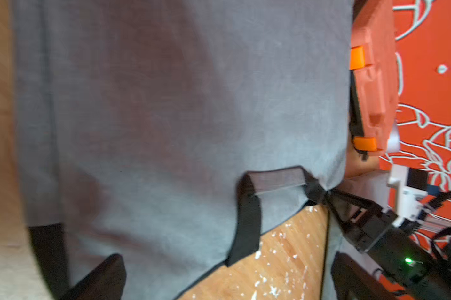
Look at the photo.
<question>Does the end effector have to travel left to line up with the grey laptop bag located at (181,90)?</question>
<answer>yes</answer>
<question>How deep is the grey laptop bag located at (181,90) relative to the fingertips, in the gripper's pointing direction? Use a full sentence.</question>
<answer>The approach-axis offset between the TCP and the grey laptop bag located at (181,90) is 7.6 centimeters.</answer>
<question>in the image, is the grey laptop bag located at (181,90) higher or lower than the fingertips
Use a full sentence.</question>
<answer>The grey laptop bag located at (181,90) is higher in the image.</answer>
